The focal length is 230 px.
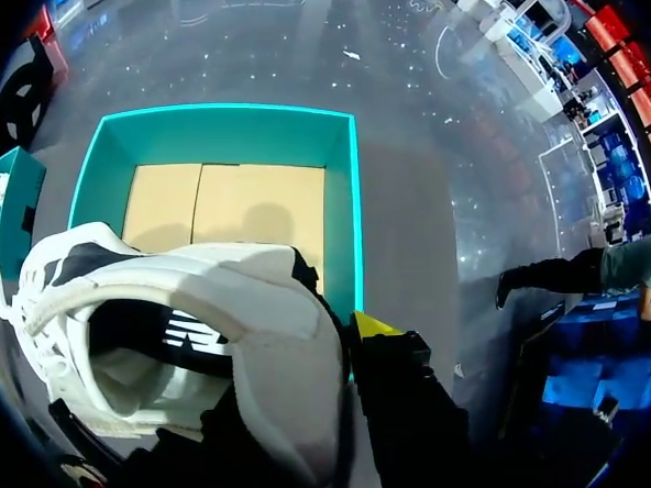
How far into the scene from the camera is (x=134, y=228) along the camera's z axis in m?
0.293

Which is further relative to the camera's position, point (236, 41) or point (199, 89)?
point (236, 41)

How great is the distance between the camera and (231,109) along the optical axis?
22.6 cm

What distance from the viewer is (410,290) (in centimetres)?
39.4

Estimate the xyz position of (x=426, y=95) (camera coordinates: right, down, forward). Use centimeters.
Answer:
(27.9, -41.1, 50.7)

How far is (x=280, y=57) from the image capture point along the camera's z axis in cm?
42.0

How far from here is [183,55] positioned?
1.189 ft

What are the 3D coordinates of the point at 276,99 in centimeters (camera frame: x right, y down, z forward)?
(-10.1, -28.9, 39.7)

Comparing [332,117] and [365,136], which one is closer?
[332,117]

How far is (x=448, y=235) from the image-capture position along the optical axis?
1.422 feet

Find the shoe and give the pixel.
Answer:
(197, 296)

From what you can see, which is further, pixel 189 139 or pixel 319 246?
pixel 319 246

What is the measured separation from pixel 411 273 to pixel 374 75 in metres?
0.490

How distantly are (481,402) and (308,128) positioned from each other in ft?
4.899

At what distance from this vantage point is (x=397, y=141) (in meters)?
0.444

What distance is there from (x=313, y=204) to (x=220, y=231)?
15.4 centimetres

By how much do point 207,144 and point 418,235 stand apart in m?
0.394

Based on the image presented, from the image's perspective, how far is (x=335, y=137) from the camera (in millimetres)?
297
